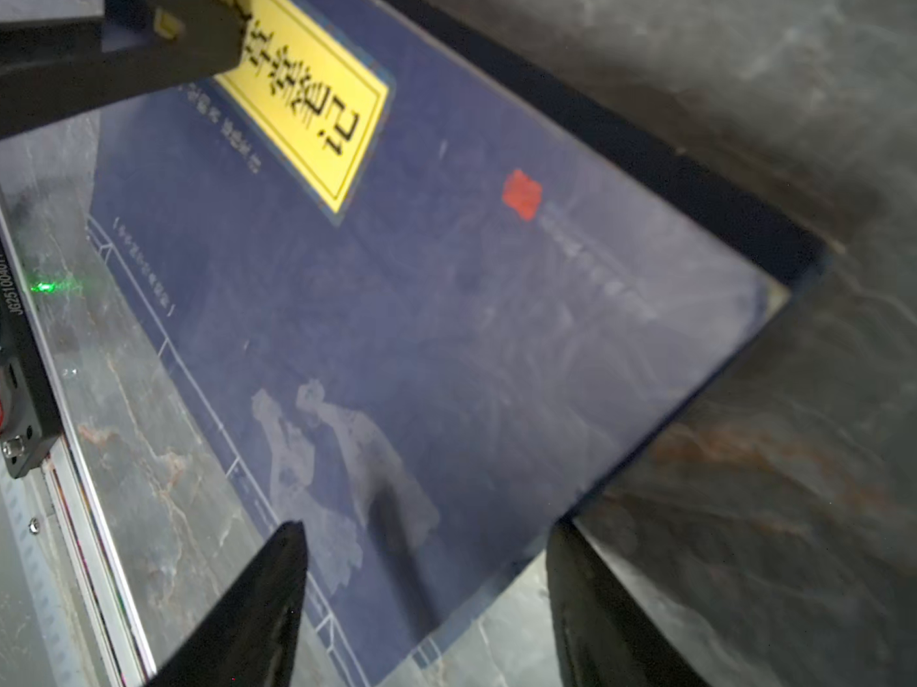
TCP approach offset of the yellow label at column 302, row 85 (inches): 2.3
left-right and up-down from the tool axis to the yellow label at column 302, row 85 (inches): left 1.1, up 3.2
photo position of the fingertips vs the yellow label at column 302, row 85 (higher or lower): lower
